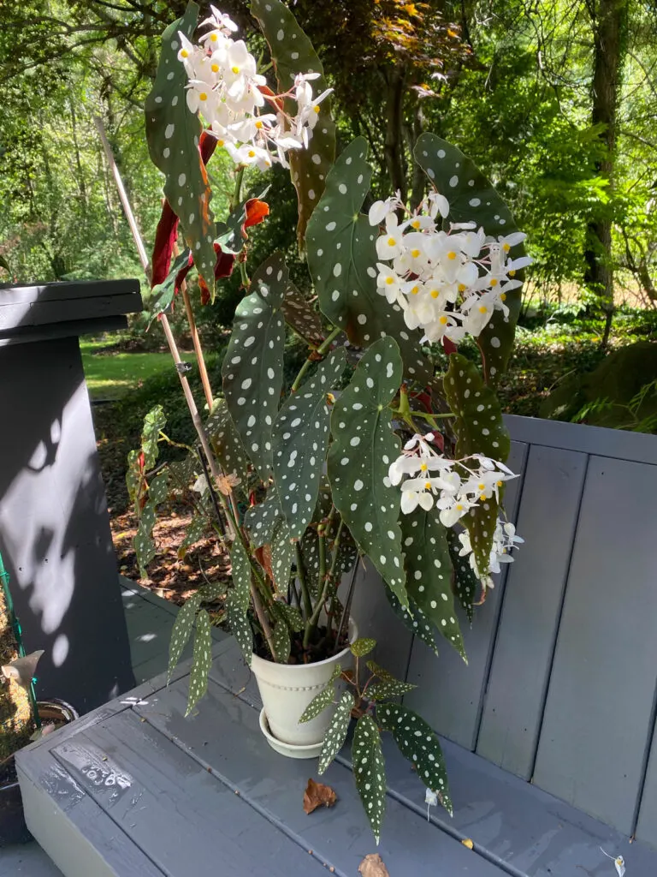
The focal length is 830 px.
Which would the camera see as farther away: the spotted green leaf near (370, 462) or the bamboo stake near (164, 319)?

bamboo stake

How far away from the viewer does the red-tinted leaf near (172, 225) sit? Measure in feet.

3.8

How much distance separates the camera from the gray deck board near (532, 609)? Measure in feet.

4.3

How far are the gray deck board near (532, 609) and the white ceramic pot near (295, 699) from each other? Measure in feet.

1.3

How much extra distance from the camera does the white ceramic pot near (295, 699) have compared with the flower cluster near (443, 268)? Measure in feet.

1.2

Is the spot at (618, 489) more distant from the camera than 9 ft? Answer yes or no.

no

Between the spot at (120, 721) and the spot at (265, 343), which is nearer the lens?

spot at (265, 343)

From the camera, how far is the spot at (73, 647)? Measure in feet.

5.8

